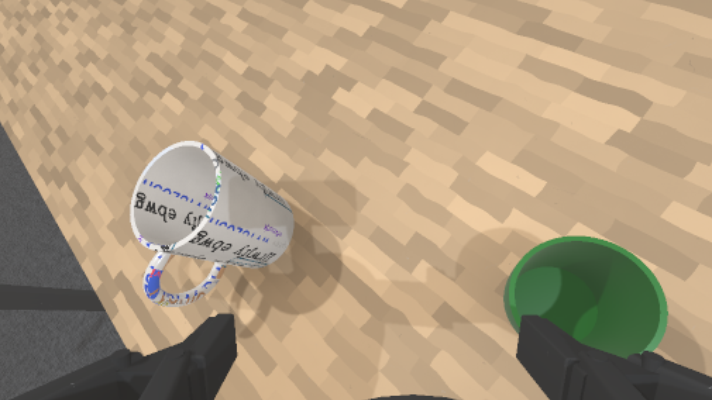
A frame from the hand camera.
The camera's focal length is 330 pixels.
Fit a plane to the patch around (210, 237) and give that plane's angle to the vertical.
1°.
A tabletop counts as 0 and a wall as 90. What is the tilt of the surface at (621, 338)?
88°.
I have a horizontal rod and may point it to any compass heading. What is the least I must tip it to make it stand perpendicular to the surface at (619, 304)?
3°.
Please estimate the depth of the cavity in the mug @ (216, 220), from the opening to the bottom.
90 mm.
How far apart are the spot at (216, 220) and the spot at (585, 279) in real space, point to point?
225 mm.
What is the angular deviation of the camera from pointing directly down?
27°.
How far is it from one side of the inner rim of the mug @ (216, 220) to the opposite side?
68 mm.
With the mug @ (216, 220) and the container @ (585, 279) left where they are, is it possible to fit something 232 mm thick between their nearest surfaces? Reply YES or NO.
NO.
